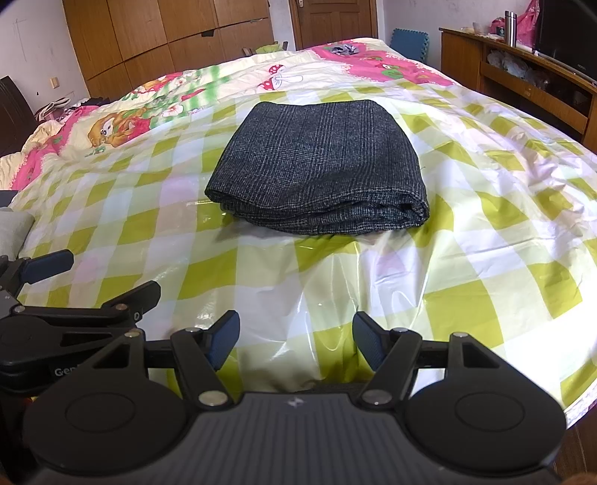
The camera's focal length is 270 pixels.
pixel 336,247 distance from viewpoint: 23 cm.
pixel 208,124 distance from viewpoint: 51 cm.
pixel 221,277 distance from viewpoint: 23 cm.
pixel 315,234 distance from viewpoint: 26 cm.
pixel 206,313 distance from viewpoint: 21 cm.
